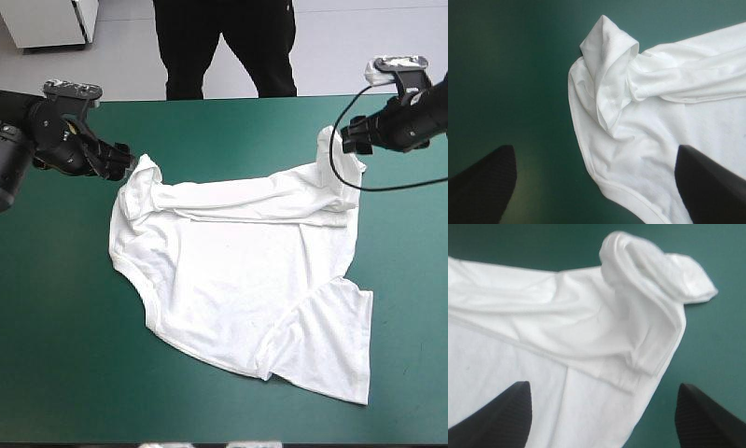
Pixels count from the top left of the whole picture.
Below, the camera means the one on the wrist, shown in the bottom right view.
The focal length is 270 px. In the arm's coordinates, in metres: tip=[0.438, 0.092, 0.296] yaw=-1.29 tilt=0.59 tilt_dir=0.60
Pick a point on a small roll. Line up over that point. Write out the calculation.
Small roll: pixel (656, 267)
Spot straight below the gripper: (636, 390)
Error right in the image ~ 0.026 m
Error up in the image ~ 0.153 m
Image right, in the arm's axes = (cos(yaw), sin(yaw)) = (cos(-1.29), sin(-1.29)) = (0.277, -0.961)
Image up, in the arm's axes = (-sin(yaw), cos(yaw)) = (0.961, 0.277)
Move = error right * image right + error up * image up = 0.026 * (0.277, -0.961) + 0.153 * (0.961, 0.277) = (0.154, 0.017) m
New position = tip + move = (0.438, 0.092) + (0.154, 0.017) = (0.592, 0.109) m
Distance to move = sqrt(0.154**2 + 0.017**2) = 0.155 m
Lined up before moving (within 0.02 m)? 0.155 >= 0.02, so no
